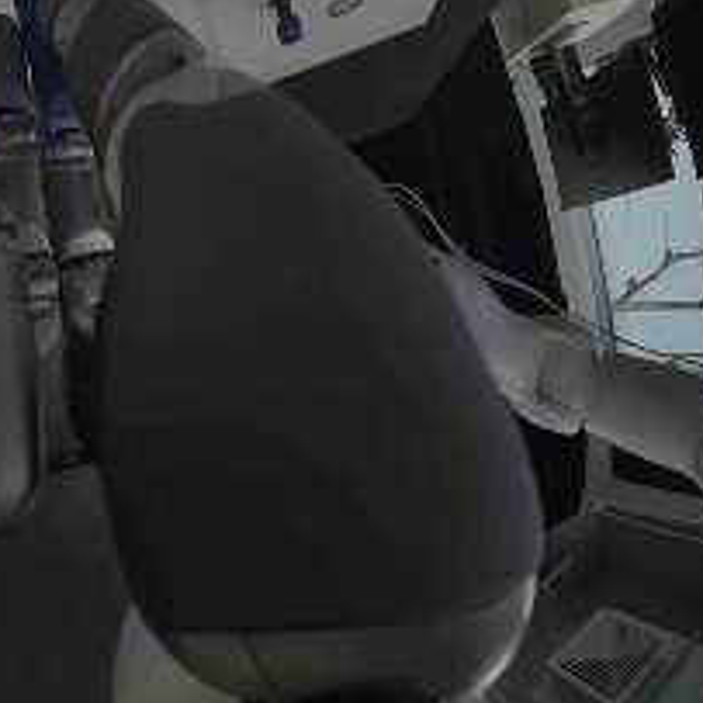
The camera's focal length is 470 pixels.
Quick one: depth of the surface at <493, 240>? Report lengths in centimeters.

141.3 cm

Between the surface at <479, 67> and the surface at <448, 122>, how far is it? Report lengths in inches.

7.5 in

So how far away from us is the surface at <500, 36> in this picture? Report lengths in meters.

1.487 m

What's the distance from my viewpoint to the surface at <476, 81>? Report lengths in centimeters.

136.1 cm

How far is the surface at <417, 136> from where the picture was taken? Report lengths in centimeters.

132.9 cm

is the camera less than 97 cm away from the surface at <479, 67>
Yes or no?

No

